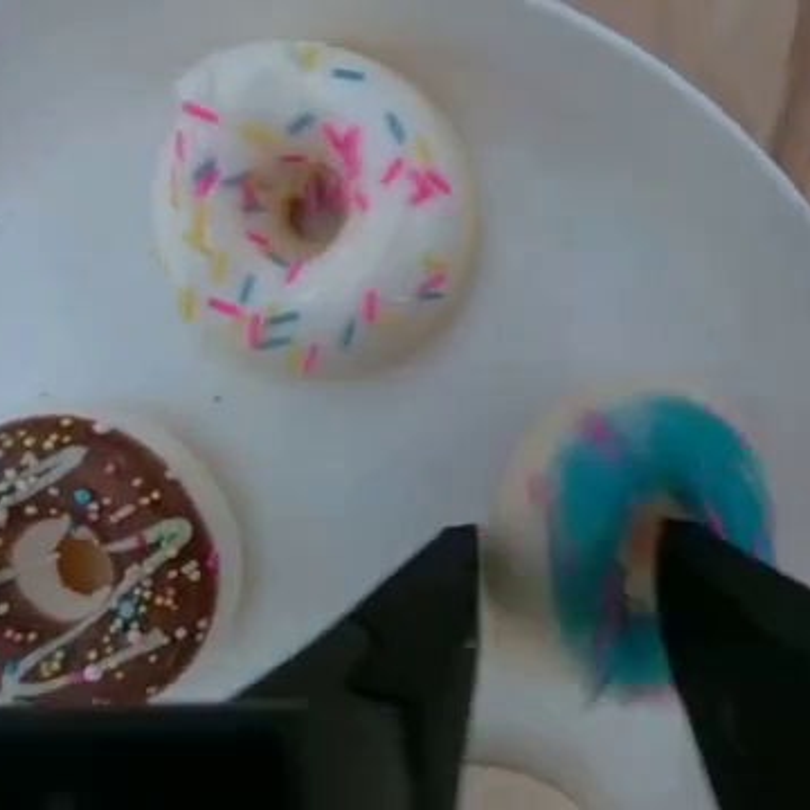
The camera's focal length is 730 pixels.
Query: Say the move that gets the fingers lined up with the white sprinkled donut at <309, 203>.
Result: 4.0 centimeters left, then 4.7 centimeters up.
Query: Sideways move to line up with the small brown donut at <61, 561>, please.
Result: 7.7 centimeters left.
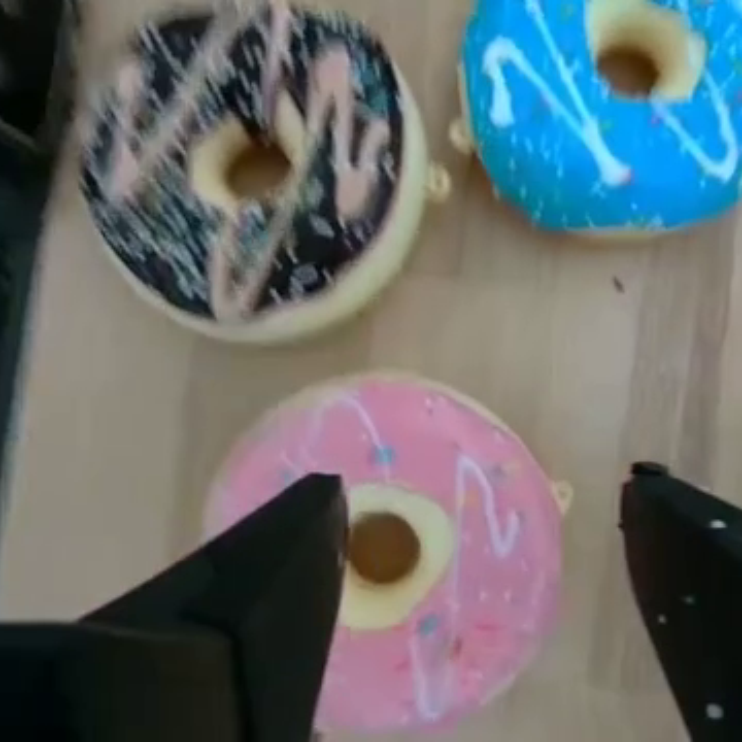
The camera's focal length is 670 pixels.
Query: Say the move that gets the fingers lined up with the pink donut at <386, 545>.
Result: 1.8 centimeters left, then 3.5 centimeters down.
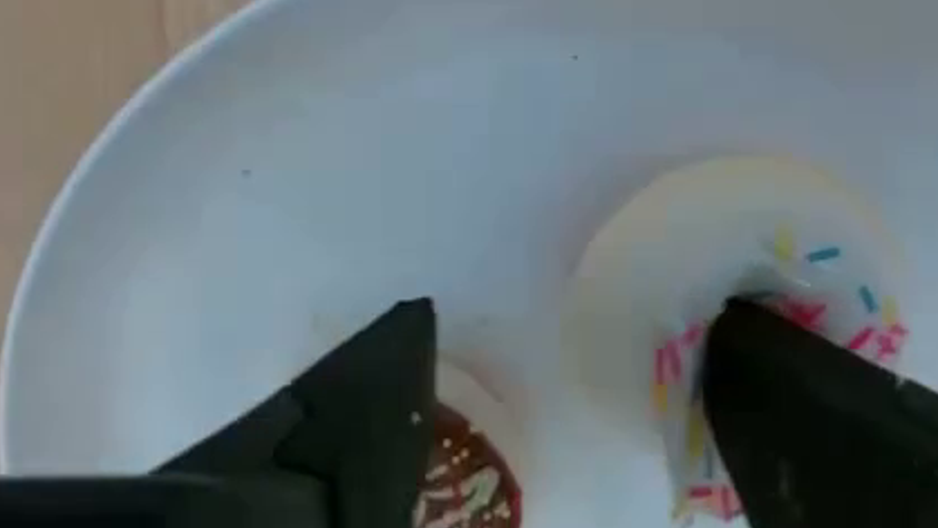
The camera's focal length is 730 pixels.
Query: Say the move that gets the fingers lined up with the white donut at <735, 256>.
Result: 2.6 centimeters right, then 0.8 centimeters up.
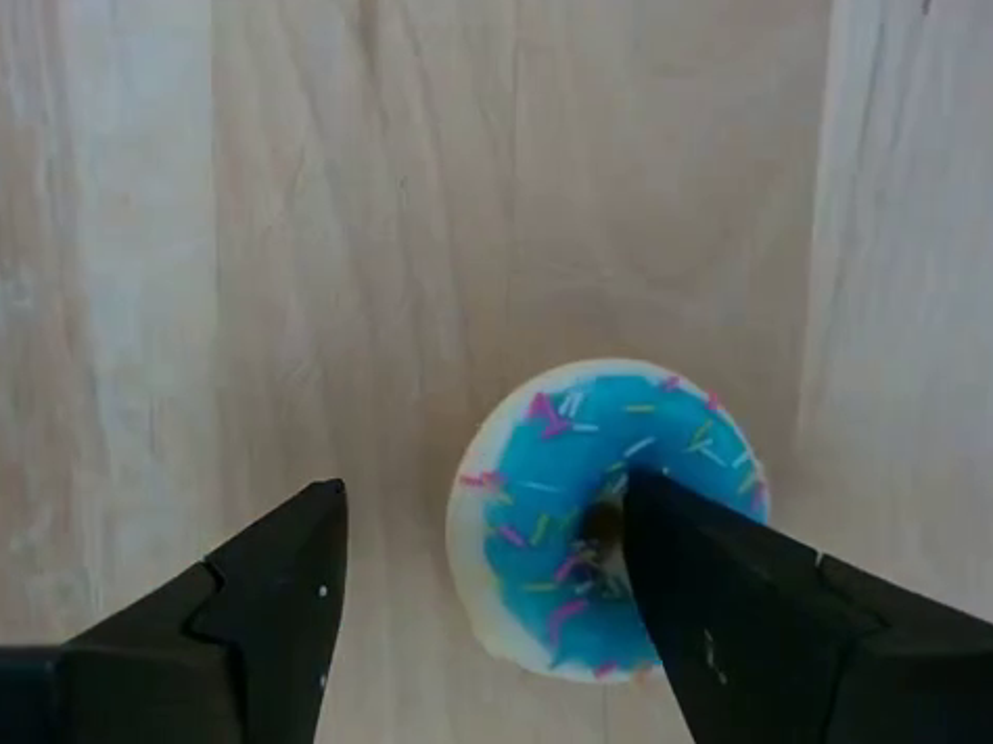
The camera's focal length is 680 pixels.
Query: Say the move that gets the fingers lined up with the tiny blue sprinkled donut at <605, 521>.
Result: 1.9 centimeters right, then 0.3 centimeters down.
